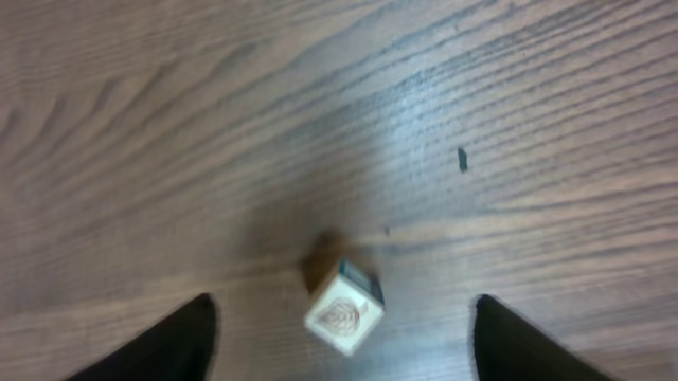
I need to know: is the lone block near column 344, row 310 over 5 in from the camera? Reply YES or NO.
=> YES.
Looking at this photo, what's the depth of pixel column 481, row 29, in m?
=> 0.181 m.
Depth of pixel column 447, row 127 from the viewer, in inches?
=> 7.4 in.
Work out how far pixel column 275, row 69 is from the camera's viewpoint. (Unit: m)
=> 0.190 m.
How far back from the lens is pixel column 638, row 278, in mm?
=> 188 mm.
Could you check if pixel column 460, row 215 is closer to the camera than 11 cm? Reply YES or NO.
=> NO.
